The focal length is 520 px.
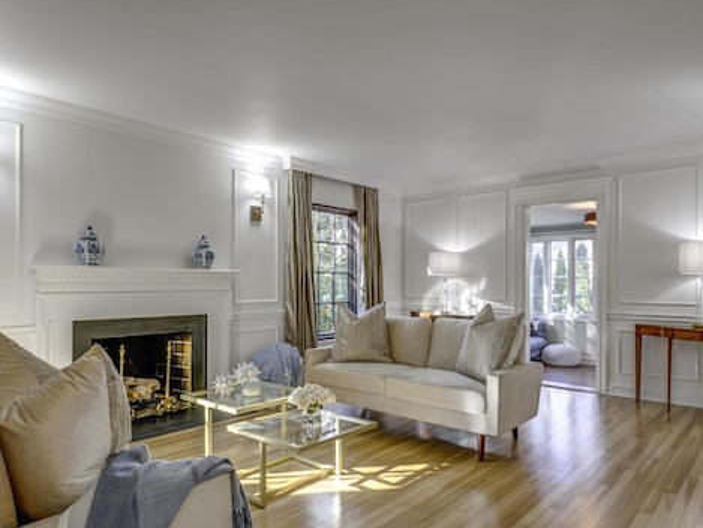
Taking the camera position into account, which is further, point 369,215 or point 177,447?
point 369,215

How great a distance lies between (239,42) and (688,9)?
2.29 metres

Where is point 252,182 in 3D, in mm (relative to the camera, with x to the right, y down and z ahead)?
(-999, -820, 5284)

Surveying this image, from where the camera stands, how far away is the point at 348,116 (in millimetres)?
4165

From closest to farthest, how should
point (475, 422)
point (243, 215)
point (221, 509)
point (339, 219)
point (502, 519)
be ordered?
point (221, 509)
point (502, 519)
point (475, 422)
point (243, 215)
point (339, 219)

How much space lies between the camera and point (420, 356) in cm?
443

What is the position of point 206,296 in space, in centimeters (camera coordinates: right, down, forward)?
(-132, 30, 469)

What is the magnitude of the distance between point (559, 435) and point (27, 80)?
4559 mm

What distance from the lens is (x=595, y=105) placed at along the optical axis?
12.6 ft

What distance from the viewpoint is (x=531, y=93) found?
3.61m

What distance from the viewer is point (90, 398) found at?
4.56ft

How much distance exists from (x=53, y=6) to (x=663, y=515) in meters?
3.94

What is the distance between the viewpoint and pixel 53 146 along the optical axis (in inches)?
154

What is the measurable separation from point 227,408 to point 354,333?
5.33ft

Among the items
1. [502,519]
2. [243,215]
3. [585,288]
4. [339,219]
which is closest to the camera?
[502,519]

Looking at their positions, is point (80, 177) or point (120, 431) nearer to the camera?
point (120, 431)

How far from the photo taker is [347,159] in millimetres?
5629

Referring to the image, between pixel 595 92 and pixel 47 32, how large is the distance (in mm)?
3368

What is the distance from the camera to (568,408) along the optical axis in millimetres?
4806

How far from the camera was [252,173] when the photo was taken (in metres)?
5.28

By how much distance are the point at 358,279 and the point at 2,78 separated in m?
4.13

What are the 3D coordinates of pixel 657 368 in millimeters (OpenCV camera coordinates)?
(3073, 1050, 5093)

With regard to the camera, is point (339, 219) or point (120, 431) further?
point (339, 219)
